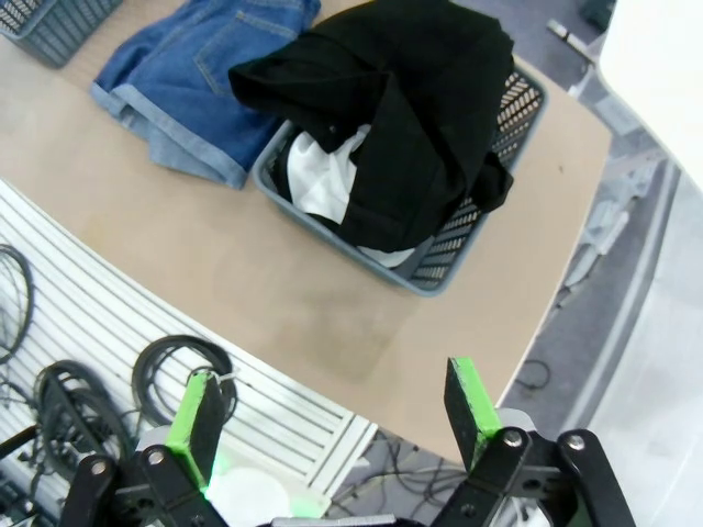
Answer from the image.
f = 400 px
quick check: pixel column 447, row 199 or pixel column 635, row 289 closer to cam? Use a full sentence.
Out of pixel column 447, row 199 and pixel column 635, row 289, closest to the camera is pixel column 447, row 199.
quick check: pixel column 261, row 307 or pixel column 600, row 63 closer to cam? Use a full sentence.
Out of pixel column 261, row 307 and pixel column 600, row 63, closest to the camera is pixel column 261, row 307.
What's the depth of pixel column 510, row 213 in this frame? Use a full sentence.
The camera's distance to pixel column 510, row 213 comes out to 52.7 cm.
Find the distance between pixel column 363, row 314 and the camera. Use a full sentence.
The distance from the camera to pixel column 363, row 314 is 49.9 cm.
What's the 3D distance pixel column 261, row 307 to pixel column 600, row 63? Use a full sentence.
A string stretched from pixel column 261, row 307 to pixel column 600, row 63 would measure 73.1 cm.
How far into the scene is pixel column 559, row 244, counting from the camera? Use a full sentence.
Looking through the camera, pixel column 559, row 244 is about 53.3 cm away.
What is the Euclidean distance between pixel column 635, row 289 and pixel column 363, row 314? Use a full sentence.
The distance from pixel column 635, row 289 to pixel column 363, row 314 is 163.8 cm.
